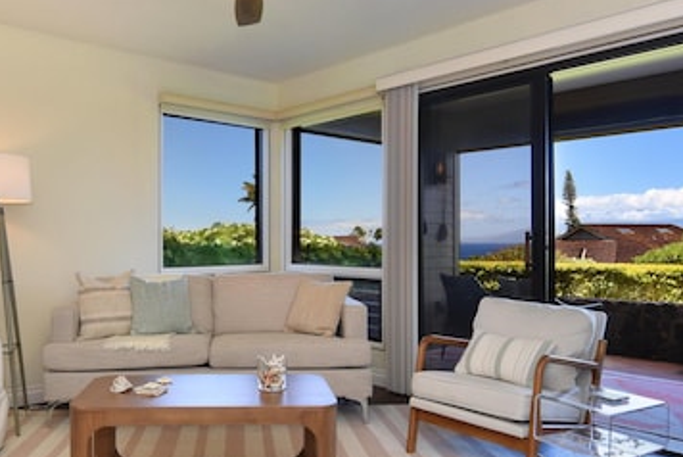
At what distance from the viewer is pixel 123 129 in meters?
4.44

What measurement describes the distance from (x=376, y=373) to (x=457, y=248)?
121 centimetres

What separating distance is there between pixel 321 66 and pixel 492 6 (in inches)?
63.7

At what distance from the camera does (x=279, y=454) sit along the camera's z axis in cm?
308

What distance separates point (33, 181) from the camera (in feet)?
12.8

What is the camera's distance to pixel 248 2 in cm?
268

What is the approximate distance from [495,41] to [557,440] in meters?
2.61

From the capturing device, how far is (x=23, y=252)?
152 inches

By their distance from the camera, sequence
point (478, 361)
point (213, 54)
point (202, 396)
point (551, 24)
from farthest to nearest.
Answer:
1. point (213, 54)
2. point (551, 24)
3. point (478, 361)
4. point (202, 396)

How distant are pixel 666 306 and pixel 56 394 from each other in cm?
525

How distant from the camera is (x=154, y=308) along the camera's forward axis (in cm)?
384

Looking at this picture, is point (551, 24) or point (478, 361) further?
point (551, 24)

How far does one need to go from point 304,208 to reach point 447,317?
6.01ft

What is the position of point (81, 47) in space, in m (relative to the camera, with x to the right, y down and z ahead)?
(-2.02, -1.40, 4.18)

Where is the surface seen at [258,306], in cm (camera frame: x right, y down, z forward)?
(-65, 59, 422)

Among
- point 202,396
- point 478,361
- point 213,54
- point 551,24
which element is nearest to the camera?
point 202,396

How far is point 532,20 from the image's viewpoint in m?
3.93

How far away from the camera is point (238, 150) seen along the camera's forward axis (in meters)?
5.44

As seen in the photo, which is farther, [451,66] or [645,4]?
[451,66]

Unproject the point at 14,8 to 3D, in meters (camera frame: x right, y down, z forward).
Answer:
(-2.14, -1.44, 3.47)

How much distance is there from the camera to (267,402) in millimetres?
2379

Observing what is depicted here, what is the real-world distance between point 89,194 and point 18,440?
1928 mm

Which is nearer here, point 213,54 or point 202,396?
point 202,396
